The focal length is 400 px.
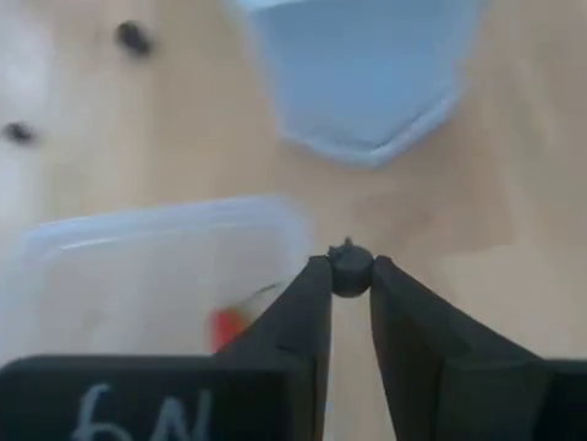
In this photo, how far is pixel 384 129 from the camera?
0.720 ft

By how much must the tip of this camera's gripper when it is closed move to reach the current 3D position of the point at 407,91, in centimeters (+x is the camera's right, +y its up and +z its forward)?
(3.8, 7.9, 7.7)

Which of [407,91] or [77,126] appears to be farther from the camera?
[77,126]

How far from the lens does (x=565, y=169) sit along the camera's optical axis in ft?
0.764

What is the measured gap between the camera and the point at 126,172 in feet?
0.991

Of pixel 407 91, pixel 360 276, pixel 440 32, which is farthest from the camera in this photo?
pixel 407 91

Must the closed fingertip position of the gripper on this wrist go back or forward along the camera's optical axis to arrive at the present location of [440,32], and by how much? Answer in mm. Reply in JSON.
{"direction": "forward", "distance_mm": 46}

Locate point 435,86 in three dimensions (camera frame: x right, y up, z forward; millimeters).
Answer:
(73, 69, 203)

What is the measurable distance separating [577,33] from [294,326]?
12.05 inches

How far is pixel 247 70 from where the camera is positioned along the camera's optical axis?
30.9cm

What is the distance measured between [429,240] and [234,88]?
7.15 inches

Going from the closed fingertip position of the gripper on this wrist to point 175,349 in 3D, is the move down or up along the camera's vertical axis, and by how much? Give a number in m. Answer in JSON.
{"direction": "down", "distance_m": 0.060}

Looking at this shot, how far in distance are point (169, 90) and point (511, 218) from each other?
0.862 ft

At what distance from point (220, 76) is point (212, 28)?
5.0cm

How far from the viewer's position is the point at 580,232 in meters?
0.220

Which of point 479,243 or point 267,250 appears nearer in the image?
point 479,243

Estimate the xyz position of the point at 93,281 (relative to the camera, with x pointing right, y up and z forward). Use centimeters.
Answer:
(-13.5, -4.1, 27.8)

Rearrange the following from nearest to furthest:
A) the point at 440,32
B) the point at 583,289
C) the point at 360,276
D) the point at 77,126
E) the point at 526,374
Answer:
the point at 526,374, the point at 360,276, the point at 440,32, the point at 583,289, the point at 77,126

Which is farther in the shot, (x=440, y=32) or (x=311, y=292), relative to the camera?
(x=440, y=32)

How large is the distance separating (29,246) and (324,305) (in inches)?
11.65

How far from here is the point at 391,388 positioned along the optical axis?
0.285ft

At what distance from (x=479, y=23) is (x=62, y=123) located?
0.329 m

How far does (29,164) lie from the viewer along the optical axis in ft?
1.067

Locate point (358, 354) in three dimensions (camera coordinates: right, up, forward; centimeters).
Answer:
(3.7, -7.6, 22.6)

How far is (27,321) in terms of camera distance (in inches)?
10.99

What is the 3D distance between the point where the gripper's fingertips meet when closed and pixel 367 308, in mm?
132

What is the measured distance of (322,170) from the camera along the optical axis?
0.268 metres
